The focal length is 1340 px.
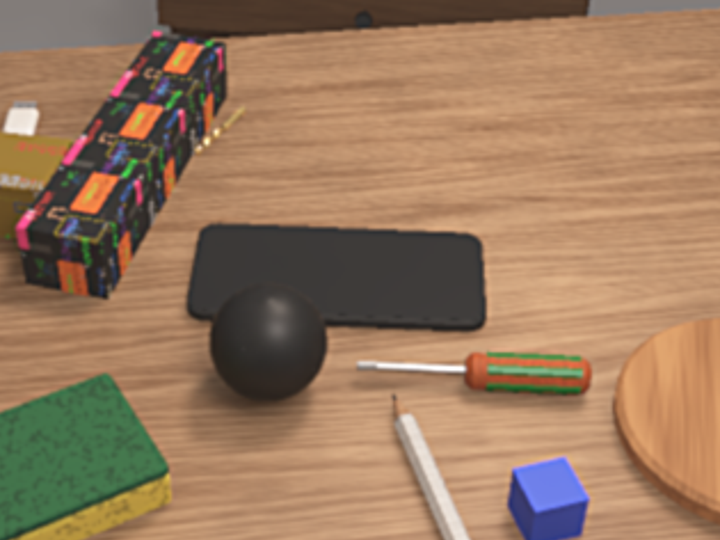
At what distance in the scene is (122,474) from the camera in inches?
22.77

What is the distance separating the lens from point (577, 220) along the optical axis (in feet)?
2.505

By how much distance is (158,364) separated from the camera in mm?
666

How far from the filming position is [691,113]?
2.787 ft
